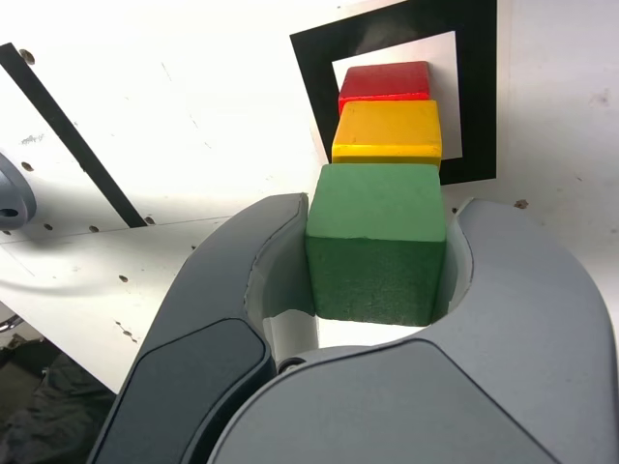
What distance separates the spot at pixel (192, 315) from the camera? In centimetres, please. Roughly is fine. 8 centimetres
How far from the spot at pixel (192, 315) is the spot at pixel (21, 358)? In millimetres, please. 1687 millimetres
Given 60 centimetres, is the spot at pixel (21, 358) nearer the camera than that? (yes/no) no
